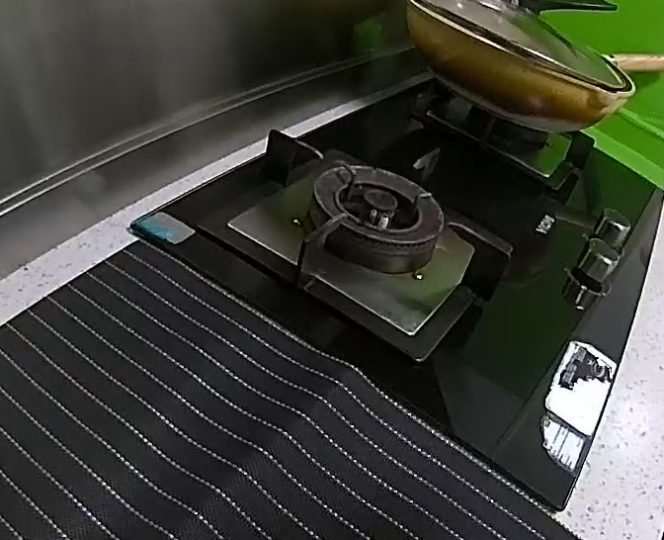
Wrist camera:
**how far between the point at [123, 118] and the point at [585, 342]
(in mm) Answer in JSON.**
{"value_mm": 453}

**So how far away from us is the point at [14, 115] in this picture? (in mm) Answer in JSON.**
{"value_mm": 391}

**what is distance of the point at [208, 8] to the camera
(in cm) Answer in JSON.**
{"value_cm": 51.6}

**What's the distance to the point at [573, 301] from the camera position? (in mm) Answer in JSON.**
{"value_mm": 573}

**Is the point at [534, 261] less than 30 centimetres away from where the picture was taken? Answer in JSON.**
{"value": false}

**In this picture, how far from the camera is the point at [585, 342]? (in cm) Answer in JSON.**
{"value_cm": 52.8}

